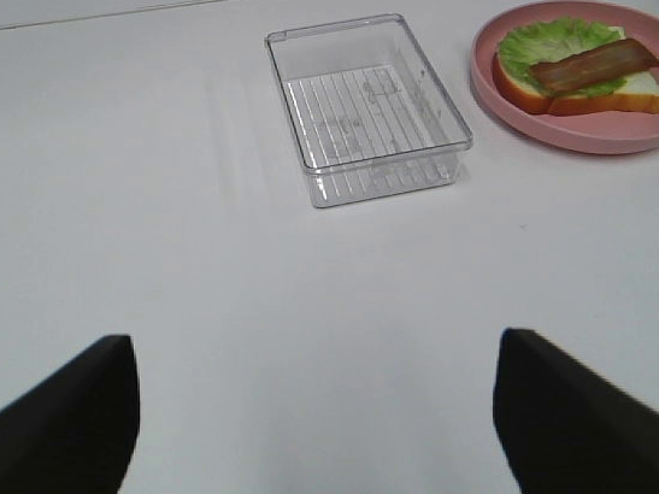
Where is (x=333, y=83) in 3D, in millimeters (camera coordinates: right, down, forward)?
(4, -160, 575)

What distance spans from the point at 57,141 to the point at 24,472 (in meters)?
0.506

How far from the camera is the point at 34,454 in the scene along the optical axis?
8.0cm

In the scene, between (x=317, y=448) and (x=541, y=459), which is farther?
(x=317, y=448)

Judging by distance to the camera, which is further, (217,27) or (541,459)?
(217,27)

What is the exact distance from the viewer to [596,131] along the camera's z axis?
1.710ft

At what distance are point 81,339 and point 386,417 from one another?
0.208 m

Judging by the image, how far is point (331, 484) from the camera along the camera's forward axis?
0.344 meters

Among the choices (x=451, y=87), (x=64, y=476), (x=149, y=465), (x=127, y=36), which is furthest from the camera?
(x=127, y=36)

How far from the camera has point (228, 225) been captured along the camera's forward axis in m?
0.464

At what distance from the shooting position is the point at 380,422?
366 mm

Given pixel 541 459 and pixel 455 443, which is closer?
pixel 541 459

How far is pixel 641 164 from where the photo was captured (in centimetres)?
50.3

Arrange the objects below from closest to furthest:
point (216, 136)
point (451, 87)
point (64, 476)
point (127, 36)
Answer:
point (64, 476)
point (216, 136)
point (451, 87)
point (127, 36)

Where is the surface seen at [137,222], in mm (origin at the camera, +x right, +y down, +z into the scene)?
(-151, -20, 466)

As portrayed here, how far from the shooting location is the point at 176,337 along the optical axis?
40.2cm

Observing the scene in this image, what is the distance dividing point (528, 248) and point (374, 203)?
0.398 feet

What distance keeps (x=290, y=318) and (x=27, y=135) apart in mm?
312

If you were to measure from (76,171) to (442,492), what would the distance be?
377 millimetres

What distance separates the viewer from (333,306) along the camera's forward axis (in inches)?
16.44

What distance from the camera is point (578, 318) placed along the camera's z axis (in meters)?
0.411

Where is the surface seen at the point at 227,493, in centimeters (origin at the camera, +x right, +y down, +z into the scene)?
(-5.8, 13.8, 34.2)

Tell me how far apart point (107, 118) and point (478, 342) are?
0.382 m
